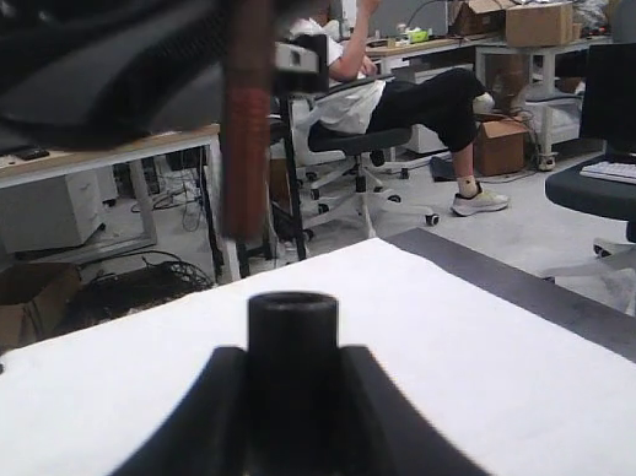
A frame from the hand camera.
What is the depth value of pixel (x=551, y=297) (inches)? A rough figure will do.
Close to 27 in.
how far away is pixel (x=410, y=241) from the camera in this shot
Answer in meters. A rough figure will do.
That's 0.86 m.
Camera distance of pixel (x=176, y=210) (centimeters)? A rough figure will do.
Depth: 336 cm.
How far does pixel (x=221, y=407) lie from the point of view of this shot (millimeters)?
Estimated at 91 mm.
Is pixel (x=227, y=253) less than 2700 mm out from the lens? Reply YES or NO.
YES
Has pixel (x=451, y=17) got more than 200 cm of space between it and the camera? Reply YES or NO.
YES
